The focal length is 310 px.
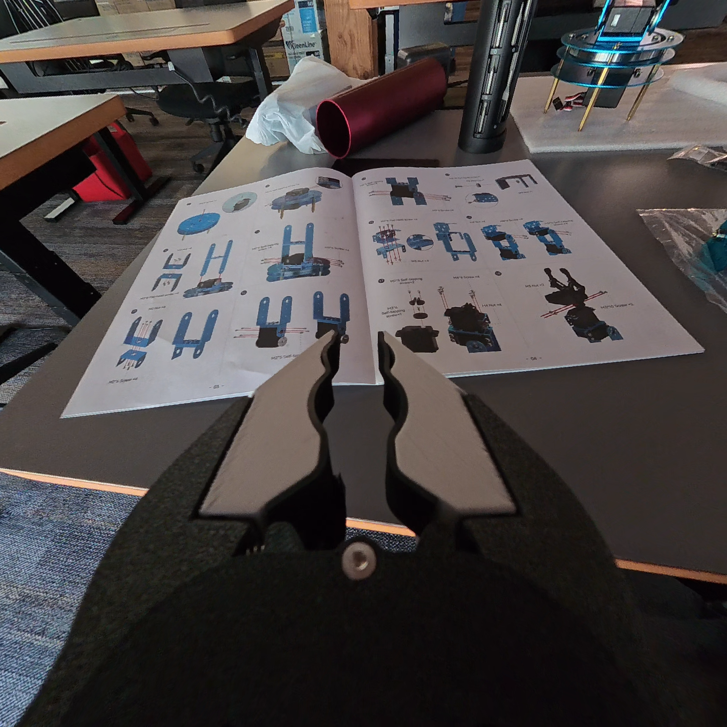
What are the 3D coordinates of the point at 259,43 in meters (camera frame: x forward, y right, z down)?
(1.303, -0.446, -1.367)

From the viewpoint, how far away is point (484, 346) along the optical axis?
20.8 cm

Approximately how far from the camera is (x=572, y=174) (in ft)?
1.095

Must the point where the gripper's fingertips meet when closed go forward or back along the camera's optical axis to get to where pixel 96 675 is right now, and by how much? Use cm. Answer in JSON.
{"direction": "back", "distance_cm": 11.3}

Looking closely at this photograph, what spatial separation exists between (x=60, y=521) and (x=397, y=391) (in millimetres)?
1274

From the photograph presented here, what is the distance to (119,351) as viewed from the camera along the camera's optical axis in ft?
0.758

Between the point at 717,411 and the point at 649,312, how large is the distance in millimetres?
76

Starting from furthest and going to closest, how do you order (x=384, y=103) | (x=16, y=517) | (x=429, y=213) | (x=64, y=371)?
(x=16, y=517), (x=384, y=103), (x=429, y=213), (x=64, y=371)

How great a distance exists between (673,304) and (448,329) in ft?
0.537

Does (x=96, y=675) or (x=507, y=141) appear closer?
(x=96, y=675)

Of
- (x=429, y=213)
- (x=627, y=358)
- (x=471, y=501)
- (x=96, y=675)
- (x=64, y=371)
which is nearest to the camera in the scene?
(x=96, y=675)

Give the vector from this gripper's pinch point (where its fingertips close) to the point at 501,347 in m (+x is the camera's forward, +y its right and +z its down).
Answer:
(0.054, 0.094, 0.003)

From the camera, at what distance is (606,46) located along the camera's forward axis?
0.330 meters

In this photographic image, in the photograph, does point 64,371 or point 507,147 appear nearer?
point 64,371

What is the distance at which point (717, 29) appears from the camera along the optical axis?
3.065m

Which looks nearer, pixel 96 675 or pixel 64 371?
pixel 96 675

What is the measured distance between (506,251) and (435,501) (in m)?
0.261

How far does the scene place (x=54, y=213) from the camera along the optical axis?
1924 mm

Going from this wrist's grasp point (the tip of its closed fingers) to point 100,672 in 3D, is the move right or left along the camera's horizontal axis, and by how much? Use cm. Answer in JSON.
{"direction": "left", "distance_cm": 3.5}

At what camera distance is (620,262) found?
0.812 feet

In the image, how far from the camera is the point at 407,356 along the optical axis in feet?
0.372

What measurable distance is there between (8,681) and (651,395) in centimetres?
131.6

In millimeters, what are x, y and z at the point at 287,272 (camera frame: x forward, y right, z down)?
(255, -63, -76)

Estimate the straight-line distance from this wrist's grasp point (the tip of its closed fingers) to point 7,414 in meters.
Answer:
0.253

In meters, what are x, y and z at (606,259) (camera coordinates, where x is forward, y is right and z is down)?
(0.252, 0.200, -0.086)

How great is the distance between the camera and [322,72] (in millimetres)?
408

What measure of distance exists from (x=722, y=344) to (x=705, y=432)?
0.074 m
